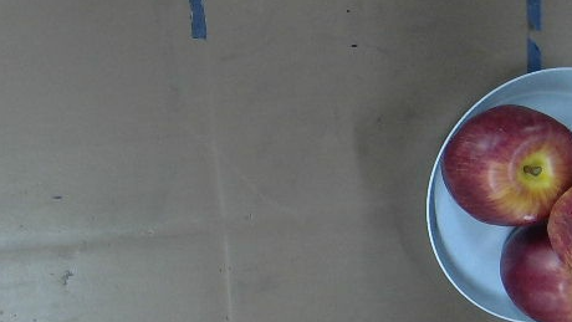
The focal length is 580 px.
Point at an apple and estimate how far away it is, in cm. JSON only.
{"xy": [511, 159], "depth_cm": 35.1}
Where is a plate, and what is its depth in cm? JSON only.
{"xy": [466, 245], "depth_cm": 42.2}
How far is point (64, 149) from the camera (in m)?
0.419
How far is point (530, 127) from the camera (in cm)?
35.0
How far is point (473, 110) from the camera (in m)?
0.396
